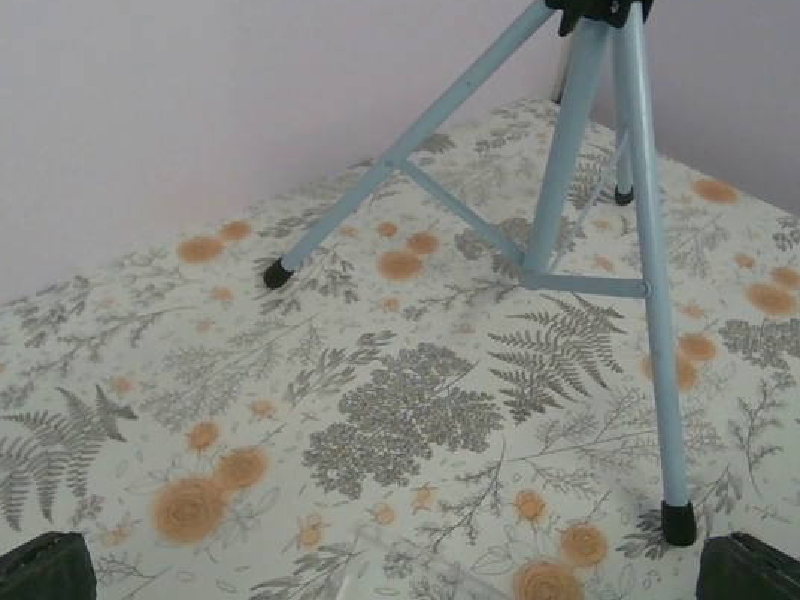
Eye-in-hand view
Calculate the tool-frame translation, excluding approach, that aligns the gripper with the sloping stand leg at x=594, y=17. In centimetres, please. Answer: 11.0 cm to the right / 8.1 cm up
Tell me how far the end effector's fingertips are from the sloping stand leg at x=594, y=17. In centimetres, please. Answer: 35.2 cm
